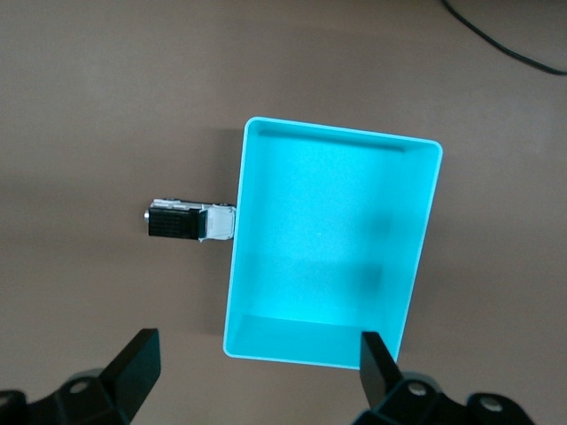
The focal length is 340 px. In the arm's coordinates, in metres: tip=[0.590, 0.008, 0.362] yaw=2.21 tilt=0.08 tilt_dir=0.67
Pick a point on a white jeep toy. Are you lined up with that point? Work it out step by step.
White jeep toy: pixel (191, 223)
Going straight down, the gripper lands at: (275, 208)
Error right in the picture ≈ -0.113 m
Error up in the picture ≈ -0.011 m
Picture right, in the arm's axes = (cos(yaw), sin(yaw)) = (cos(2.21), sin(2.21)) = (-0.597, 0.803)
Picture up, in the arm's axes = (-sin(yaw), cos(yaw)) = (-0.803, -0.597)
Move = error right × picture right + error up × picture up = -0.113 × (-0.597, 0.803) + (-0.011) × (-0.803, -0.597) = (0.076, -0.084) m
Goal = tip + move = (0.590, 0.008) + (0.076, -0.084) = (0.666, -0.076) m
Distance to move = √(0.076² + (-0.084)²) = 0.113 m
Lined up (within 0.02 m)? 0.113 ≥ 0.02, so no
